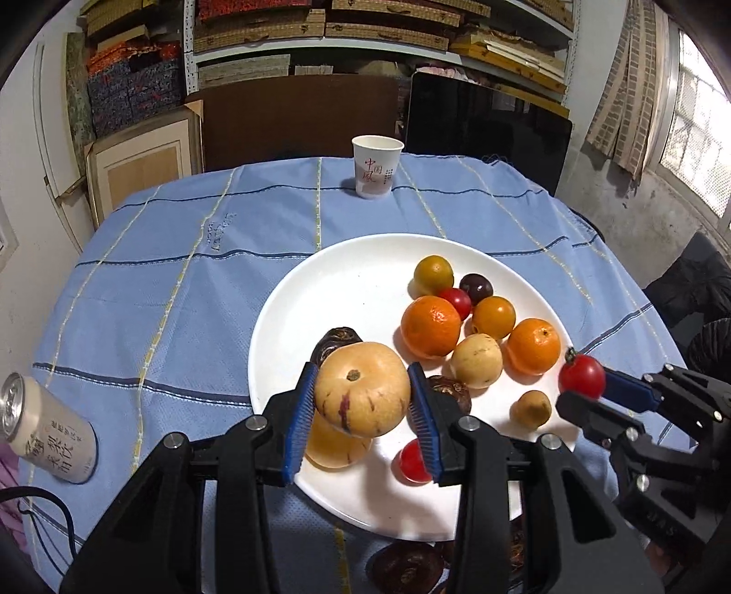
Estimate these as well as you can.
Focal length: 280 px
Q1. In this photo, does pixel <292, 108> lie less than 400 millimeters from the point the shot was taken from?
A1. No.

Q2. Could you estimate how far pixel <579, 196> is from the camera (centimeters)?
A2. 119.4 centimeters.

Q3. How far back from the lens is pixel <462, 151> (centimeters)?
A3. 108.8 centimeters.

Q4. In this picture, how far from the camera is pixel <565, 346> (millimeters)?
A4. 195 millimeters.

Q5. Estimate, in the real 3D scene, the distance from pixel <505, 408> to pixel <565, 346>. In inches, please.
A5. 3.2 inches.

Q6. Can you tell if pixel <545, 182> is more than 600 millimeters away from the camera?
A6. Yes.

